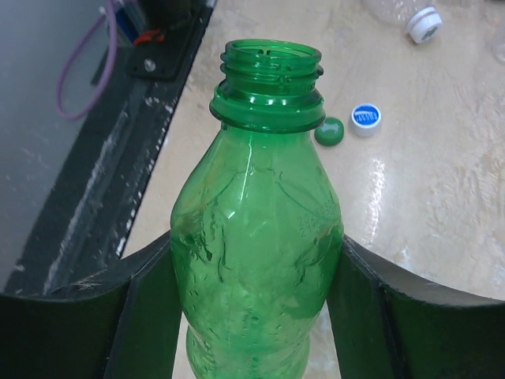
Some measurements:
With the camera looking straight north, which compass direction, west or east, leads from the green bottle near (256, 225) toward the white cap near (365, 116)?
East

If the white cap near (365, 116) and the green bottle near (256, 225) are sorted by x with reverse=False, which ends up last, the white cap near (365, 116) or the green bottle near (256, 225)?
The white cap

Should the photographer's focus distance for the white cap near (365, 116) be set nearer or farther compared with that for the green bottle near (256, 225)?
Farther

Sliding a ruler held flat across the picture from its bottom edge upward, which of the green bottle near (256, 225) or the white cap near (365, 116) does the ruler reach first?
The green bottle

